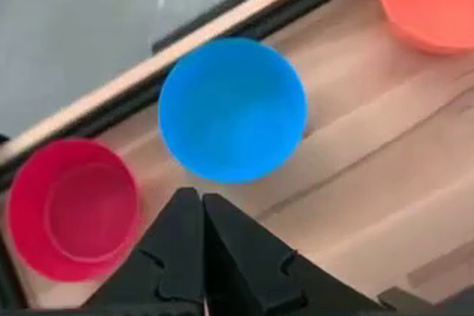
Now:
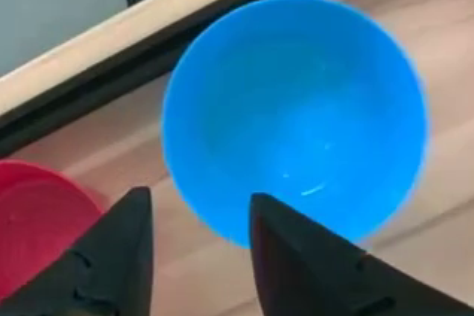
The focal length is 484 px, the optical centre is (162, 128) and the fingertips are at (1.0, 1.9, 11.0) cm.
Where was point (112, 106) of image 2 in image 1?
[139, 115]
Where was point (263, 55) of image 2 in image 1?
[218, 77]
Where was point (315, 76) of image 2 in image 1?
[245, 90]
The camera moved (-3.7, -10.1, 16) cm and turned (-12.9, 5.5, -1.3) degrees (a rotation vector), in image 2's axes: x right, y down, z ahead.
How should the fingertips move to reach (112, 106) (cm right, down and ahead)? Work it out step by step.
In image 1: (139, 115)
Lens distortion: small
Corrected for the turn = (139, 115) rotated by (12.9, -5.5, 1.3) degrees = (92, 2)
Parallax in y = 2 - 106 = -104 px
Pixels from centre = 2 - 128 = -126 px
Depth = (focal length × move down - pixels from centre × move ahead) / parallax = (484 × (-10.1) - (-126) × 16) / (-104) = (-4888.4 - (-2016)) / (-104) = -2872.4 / (-104) = 27.6 cm
Right of the camera = (x - centre x) × depth / focal length = (112 - 162) × 27.6 / 484 = -2.9 cm
Down from the camera = (y - centre y) × depth / focal length = (106 - 128) × 27.6 / 484 = -1.3 cm
From the fingertips = (right, down, depth) - fingertips = (-2.9, -1.3, 27.6) - (1.0, 1.9, 11.0) = (-3.9, -3.2, 16.6) cm
Between the fingers? no
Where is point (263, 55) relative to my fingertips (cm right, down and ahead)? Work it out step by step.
In image 1: (218, 77)
Lens distortion: small
Corrected for the turn = (218, 77) rotated by (12.9, -5.5, 1.3) degrees = (175, -36)
Parallax in y = -36 - 55 = -91 px
Pixels from centre = -36 - 128 = -164 px
Depth = (focal length × move down - pixels from centre × move ahead) / parallax = (484 × (-10.1) - (-164) × 16) / (-91) = (-4888.4 - (-2624)) / (-91) = -2264.4 / (-91) = 24.9 cm
Right of the camera = (x - centre x) × depth / focal length = (263 - 162) × 24.9 / 484 = 5.2 cm
Down from the camera = (y - centre y) × depth / focal length = (55 - 128) × 24.9 / 484 = -3.8 cm
From the fingertips = (right, down, depth) - fingertips = (5.2, -3.8, 24.9) - (1.0, 1.9, 11.0) = (4.2, -5.7, 13.9) cm
Between the fingers? no
